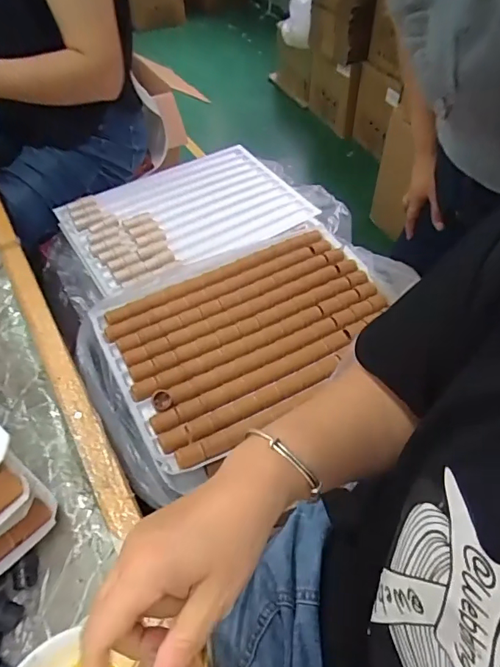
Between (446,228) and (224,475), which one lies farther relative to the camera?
(446,228)

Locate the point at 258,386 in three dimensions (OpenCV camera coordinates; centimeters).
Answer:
(1.2, 7.5, 65.9)

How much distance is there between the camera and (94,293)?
875 mm

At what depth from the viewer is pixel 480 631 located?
215 millimetres

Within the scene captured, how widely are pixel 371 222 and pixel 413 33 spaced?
4.971 feet

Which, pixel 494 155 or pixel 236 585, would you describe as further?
pixel 494 155

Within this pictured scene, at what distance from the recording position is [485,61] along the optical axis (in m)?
0.360

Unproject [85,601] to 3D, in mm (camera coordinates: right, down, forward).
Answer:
(-136, 222, 387)

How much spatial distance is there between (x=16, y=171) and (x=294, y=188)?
0.576 meters

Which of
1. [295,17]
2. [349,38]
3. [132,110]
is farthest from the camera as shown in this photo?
[295,17]

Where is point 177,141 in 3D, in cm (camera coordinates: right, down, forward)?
(-27.0, -71.4, 173.2)

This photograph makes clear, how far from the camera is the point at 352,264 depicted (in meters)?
0.795

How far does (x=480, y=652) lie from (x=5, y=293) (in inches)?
24.30

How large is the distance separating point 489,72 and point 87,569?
1.714 feet

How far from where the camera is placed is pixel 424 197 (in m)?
0.760

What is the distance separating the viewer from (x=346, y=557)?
0.404 m

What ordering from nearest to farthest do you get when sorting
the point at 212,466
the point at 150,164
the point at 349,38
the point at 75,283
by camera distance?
the point at 212,466 < the point at 75,283 < the point at 150,164 < the point at 349,38

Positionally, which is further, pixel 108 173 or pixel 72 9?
pixel 108 173

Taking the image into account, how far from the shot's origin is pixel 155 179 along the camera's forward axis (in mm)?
1020

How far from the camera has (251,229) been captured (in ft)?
3.034

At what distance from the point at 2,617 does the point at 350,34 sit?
2.184 metres

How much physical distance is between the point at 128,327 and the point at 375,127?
173.9 centimetres

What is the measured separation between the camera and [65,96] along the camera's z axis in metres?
0.827
